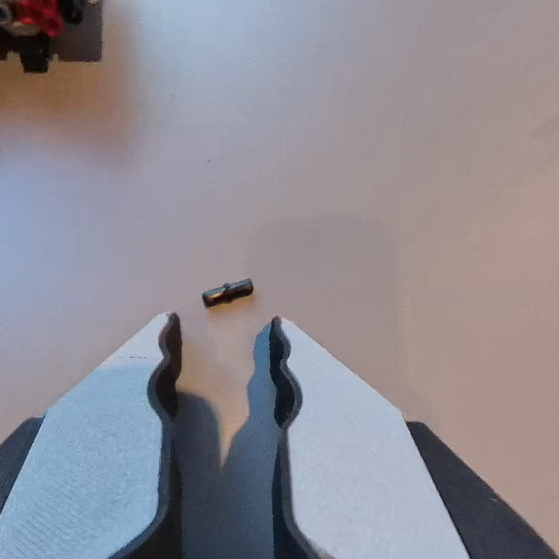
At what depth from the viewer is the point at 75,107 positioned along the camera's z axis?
18.0cm

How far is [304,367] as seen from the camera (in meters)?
0.110

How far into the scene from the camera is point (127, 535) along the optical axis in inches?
2.47

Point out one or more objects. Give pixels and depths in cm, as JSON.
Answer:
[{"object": "tabletop", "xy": [462, 167], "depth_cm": 19.2}, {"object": "small black lego connector pin", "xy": [228, 292], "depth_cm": 15.3}]

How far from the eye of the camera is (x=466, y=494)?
0.077 m

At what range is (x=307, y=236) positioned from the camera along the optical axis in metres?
0.172

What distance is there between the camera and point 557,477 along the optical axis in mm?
149
